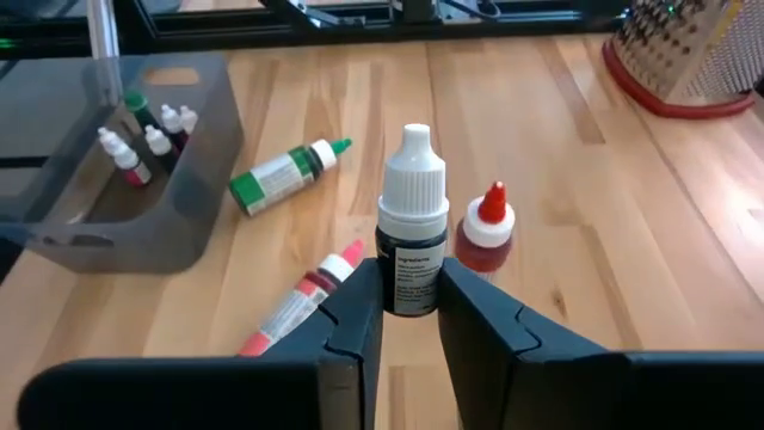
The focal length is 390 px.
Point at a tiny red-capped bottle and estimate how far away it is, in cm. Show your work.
Position in the image: (486, 225)
Edges: (465, 215), (510, 240)
Apparent span = √((510 - 465)² + (240 - 215)²) = 51 px
Physical span ≈ 2.9 cm
Depth = focal length · physical span / apparent span = 390 · 2.9 / 51 = 22.2 cm
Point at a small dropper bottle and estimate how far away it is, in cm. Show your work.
Position in the image: (412, 221)
Edges: (405, 316), (418, 124)
Apparent span = √((418 - 405)² + (316 - 124)²) = 192 px
Physical span ≈ 4.9 cm
Depth = focal length · physical span / apparent span = 390 · 4.9 / 192 = 10.0 cm
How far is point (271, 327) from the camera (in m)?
0.251
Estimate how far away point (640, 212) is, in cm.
33.1
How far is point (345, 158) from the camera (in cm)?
38.6
